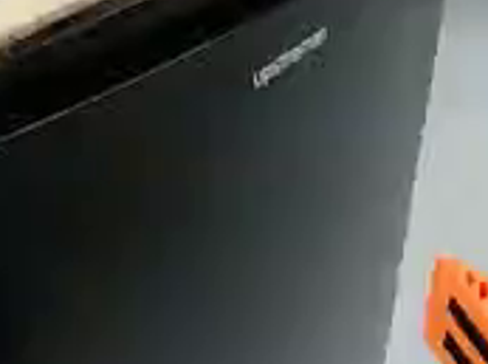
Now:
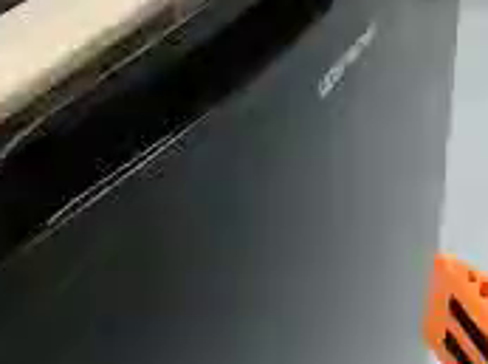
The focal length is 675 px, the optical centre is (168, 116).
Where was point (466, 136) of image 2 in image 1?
[484, 156]
